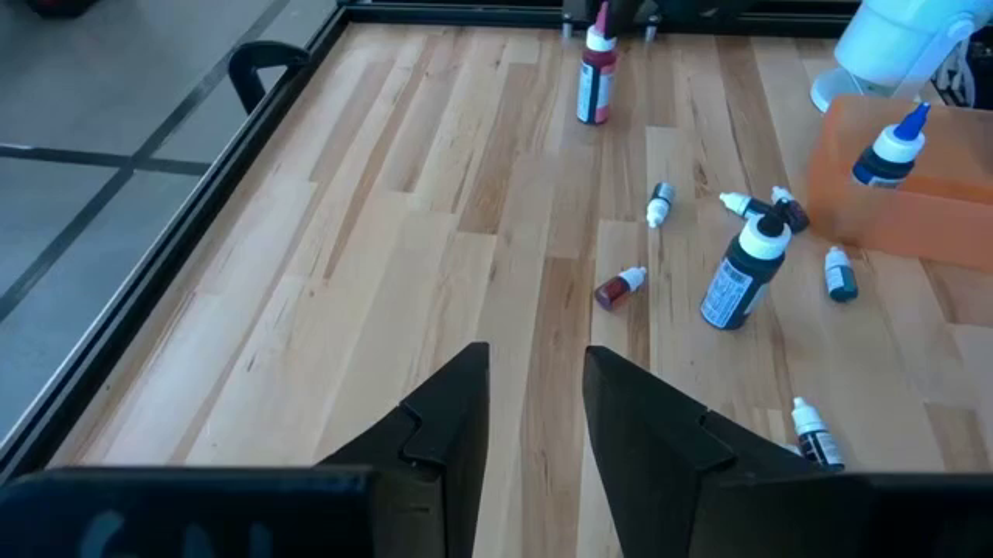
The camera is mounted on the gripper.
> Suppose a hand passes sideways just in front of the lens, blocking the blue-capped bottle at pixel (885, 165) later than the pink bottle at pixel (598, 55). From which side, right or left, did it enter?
Left.
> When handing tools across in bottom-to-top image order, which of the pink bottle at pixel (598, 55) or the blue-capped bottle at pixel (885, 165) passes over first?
The blue-capped bottle.
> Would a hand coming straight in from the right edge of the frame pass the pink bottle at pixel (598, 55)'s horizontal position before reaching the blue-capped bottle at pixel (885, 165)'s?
No.
